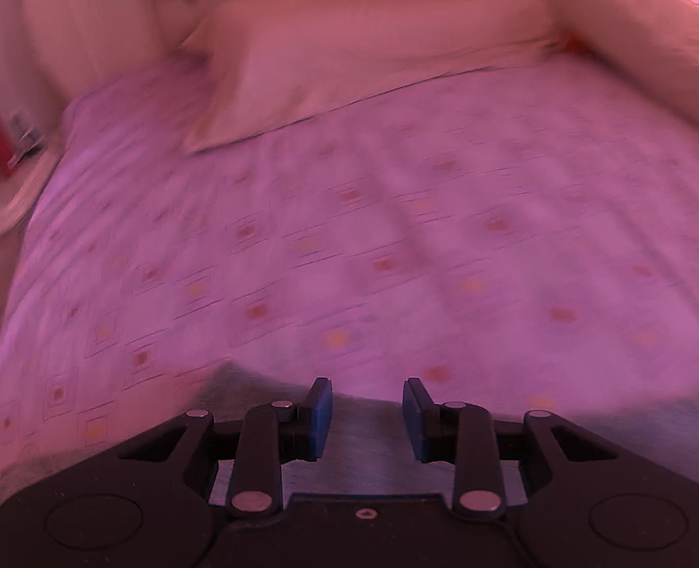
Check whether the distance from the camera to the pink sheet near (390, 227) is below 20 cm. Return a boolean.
false
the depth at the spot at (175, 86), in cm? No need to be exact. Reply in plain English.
64 cm, roughly.
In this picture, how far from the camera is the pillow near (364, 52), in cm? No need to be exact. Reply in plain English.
It's about 47 cm away.
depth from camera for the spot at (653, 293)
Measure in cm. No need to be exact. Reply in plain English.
21 cm or so.
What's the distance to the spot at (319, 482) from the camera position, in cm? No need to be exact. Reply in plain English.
Roughly 15 cm.
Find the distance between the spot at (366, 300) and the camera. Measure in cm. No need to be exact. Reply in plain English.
That's 24 cm.
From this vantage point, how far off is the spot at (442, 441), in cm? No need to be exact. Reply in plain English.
About 9 cm from the camera.
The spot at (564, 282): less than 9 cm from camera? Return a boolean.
false
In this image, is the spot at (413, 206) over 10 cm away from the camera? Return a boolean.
true
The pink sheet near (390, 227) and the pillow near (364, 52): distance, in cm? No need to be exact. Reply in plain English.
Roughly 34 cm in a straight line.
